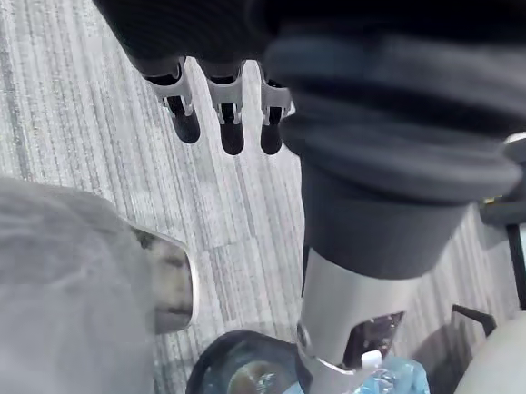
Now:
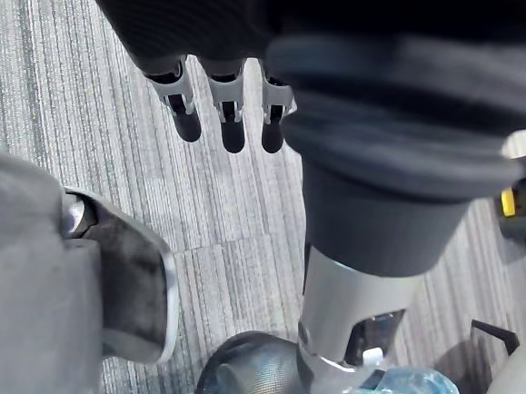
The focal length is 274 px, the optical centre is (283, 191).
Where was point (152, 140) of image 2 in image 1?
[136, 153]
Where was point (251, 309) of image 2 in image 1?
[239, 310]
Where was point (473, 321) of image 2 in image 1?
[454, 306]
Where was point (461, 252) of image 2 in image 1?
hidden
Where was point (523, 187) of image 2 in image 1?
hidden
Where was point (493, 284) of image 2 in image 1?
[474, 270]
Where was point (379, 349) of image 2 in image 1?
on the gripper
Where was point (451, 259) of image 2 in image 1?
hidden
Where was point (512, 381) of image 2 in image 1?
[488, 363]
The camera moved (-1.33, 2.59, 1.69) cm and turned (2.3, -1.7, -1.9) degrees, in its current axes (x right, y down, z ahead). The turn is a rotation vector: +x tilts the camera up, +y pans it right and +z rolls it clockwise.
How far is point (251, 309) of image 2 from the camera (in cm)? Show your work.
Match in image 1: (239, 310)
Lens distortion: small
Without the rotation = (239, 310) rotated by (-2.3, 1.7, 1.9) degrees = (242, 321)
Disparity in y = 321 - 309 = 12 px
Pixels from centre = 321 - 191 = 130 px
Depth = (focal length * move down - pixels from centre * move ahead) / disparity = (274 * 2.59 - 130 * 1.69) / 12 = (709.66 - 219.7) / 12 = 489.96 / 12 = 40.8 cm
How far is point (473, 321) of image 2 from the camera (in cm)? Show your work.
Match in image 1: (454, 306)
Lens distortion: small
Without the rotation = (454, 306) rotated by (-2.3, 1.7, 1.9) degrees = (465, 328)
Disparity in x = 465 - 473 = -8 px, too small to triangulate
Depth ~ 79.0 cm
